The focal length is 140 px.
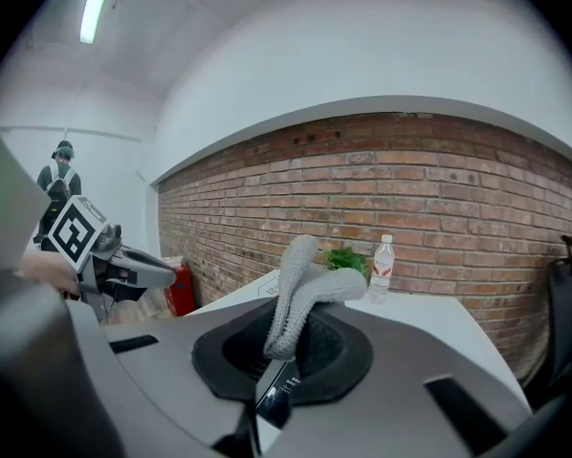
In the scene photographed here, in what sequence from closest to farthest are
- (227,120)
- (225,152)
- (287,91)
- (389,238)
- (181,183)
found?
(389,238)
(287,91)
(227,120)
(225,152)
(181,183)

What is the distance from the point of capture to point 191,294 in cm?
112.8

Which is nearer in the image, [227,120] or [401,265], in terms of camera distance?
[401,265]

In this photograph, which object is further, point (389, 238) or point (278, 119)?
point (278, 119)

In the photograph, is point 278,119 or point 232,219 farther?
point 232,219

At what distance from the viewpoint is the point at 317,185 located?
0.591 metres

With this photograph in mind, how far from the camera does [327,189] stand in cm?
57.0

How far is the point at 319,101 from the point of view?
40.7cm

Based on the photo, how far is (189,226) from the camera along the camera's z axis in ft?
3.934

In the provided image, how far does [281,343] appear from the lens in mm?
73

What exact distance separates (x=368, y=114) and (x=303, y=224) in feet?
1.807

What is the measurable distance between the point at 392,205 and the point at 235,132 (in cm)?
77.5

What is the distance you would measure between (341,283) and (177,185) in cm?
181.8

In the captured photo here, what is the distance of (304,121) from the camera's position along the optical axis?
53.9 centimetres

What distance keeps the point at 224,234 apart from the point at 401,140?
106.4cm

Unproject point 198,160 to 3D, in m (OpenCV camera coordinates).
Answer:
(-0.699, -0.546, 0.983)

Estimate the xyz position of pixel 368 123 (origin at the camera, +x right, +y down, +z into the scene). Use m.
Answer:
(0.333, -0.422, 0.454)

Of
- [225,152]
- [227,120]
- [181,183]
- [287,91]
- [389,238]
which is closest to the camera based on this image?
[389,238]

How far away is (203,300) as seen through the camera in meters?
1.210

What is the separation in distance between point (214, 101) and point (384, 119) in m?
1.006

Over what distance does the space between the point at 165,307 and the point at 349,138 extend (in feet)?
7.035

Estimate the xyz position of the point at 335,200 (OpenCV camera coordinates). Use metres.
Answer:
(0.198, -0.115, 0.558)

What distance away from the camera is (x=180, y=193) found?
50.91 inches
